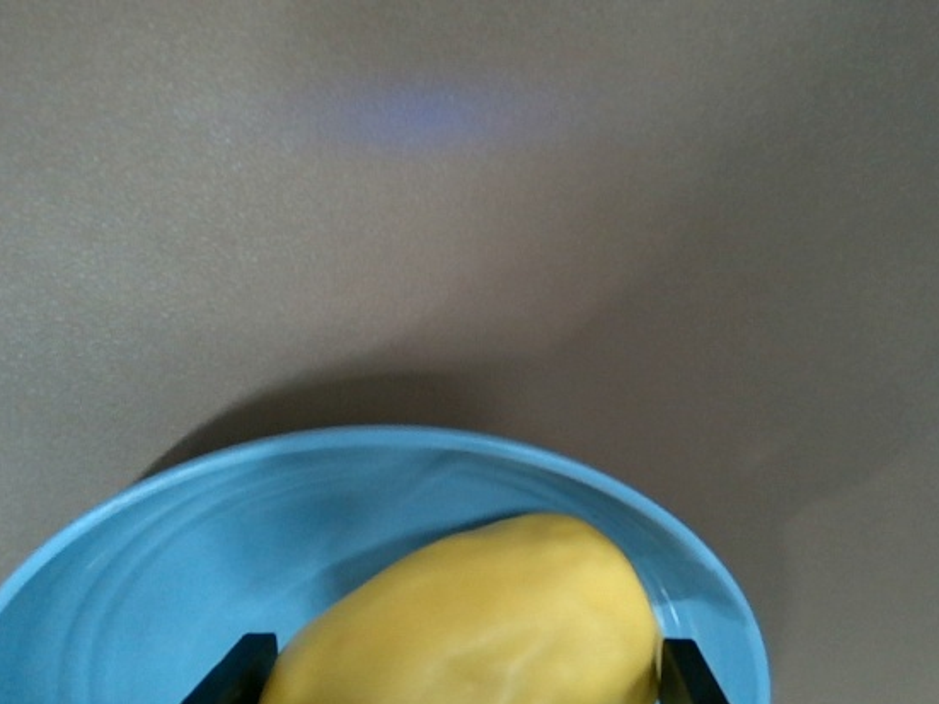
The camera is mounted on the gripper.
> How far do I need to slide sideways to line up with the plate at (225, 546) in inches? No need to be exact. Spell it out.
Two inches left.
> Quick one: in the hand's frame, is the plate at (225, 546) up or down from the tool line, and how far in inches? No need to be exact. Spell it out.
One inch up.
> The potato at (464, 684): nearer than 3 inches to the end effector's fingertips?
Yes.
